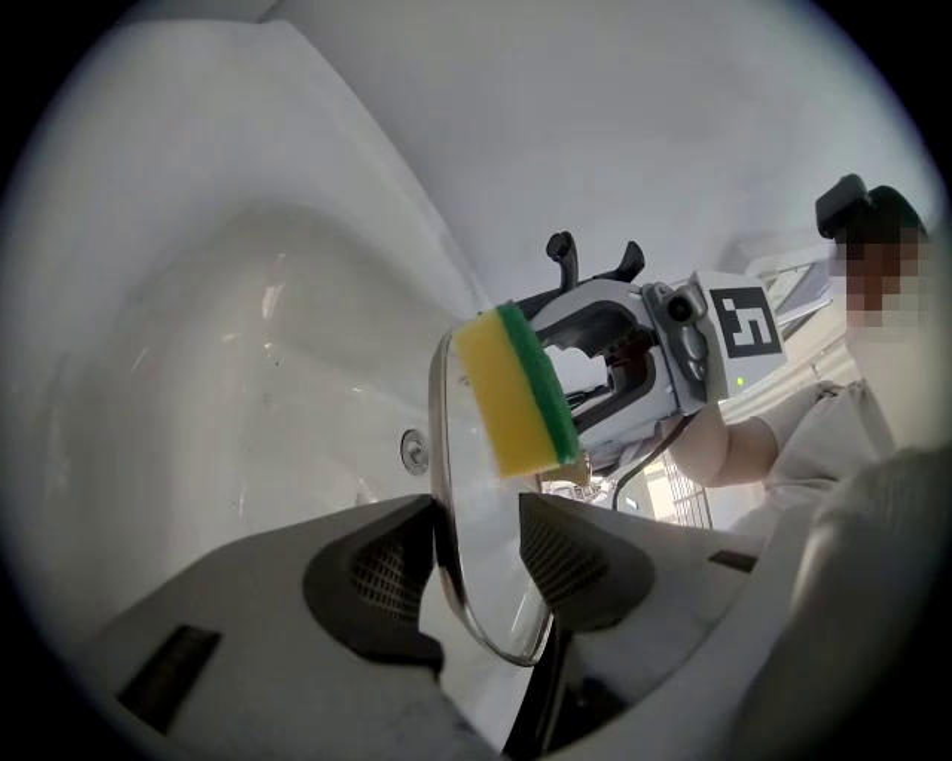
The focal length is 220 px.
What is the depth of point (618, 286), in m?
0.158
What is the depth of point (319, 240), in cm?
9.0
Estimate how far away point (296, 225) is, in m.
0.076
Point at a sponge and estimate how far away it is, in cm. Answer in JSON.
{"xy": [527, 416], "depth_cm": 8.7}
